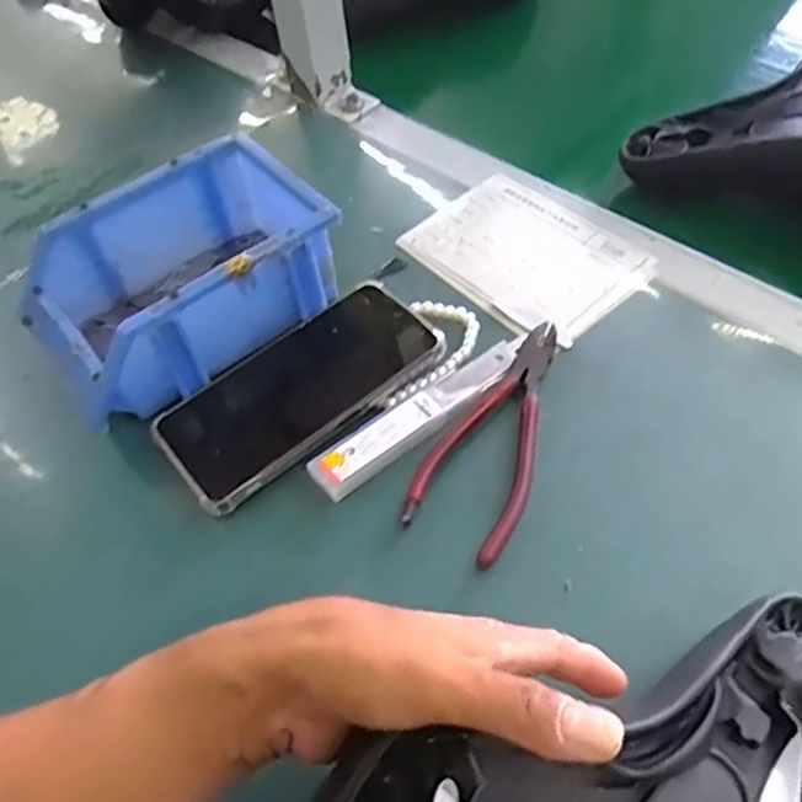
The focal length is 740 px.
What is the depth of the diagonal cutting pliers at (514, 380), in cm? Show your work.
Edge pixels: (548, 323), (482, 569)
Real size across the line of sight ~ 14.1 cm
Apparent size = sqrt((548 - 482)**2 + (569 - 323)**2) = 255 px
Depth = focal length * real size / apparent size = 740 * 14.1 / 255 = 40.9 cm
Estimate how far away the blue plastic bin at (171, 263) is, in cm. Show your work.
Edge pixels: (53, 353), (309, 185)
Real size across the line of sight ~ 19.0 cm
Apparent size = sqrt((309 - 53)**2 + (353 - 185)**2) = 306 px
Depth = focal length * real size / apparent size = 740 * 19.0 / 306 = 45.9 cm
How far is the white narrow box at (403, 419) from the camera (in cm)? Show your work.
Edge pixels: (319, 486), (525, 339)
Real size across the line of sight ~ 14.3 cm
Apparent size = sqrt((525 - 319)**2 + (486 - 339)**2) = 253 px
Depth = focal length * real size / apparent size = 740 * 14.3 / 253 = 41.8 cm
